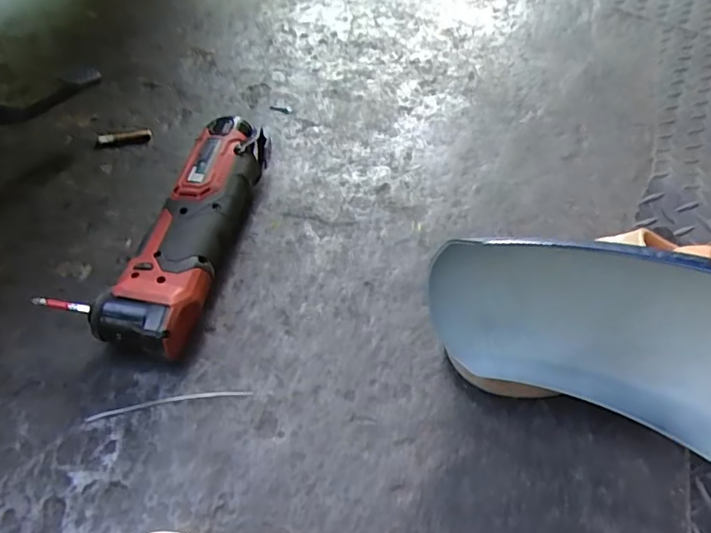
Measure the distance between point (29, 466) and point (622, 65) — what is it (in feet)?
2.444

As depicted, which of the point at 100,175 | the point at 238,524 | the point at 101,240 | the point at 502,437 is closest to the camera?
the point at 238,524

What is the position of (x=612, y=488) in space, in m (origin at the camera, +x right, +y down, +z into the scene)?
(0.170, 0.146, 0.363)

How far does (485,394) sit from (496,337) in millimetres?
55

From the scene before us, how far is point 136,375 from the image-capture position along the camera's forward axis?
0.395 meters

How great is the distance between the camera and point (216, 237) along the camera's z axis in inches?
16.89

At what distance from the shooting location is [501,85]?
63.4cm

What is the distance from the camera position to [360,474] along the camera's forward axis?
1.176 feet

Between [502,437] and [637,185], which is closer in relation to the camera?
[502,437]

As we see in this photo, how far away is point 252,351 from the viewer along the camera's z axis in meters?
0.409

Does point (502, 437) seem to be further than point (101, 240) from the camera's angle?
No

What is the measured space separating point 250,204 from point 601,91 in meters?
0.442

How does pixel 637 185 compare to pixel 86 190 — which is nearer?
pixel 86 190

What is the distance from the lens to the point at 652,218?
0.511 metres

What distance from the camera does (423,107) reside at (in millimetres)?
597

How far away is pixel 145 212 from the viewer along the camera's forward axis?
1.593ft

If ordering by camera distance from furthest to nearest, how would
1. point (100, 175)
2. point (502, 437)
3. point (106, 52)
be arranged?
point (106, 52) → point (100, 175) → point (502, 437)

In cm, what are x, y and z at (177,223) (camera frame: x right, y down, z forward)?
(-13.8, -3.4, 42.7)

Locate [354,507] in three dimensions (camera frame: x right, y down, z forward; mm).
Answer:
(-1, 152, 347)

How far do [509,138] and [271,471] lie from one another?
0.411 metres

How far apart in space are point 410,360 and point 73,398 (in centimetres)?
24.2

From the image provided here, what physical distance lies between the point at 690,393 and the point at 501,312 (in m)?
0.117

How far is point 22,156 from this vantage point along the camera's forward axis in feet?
1.678
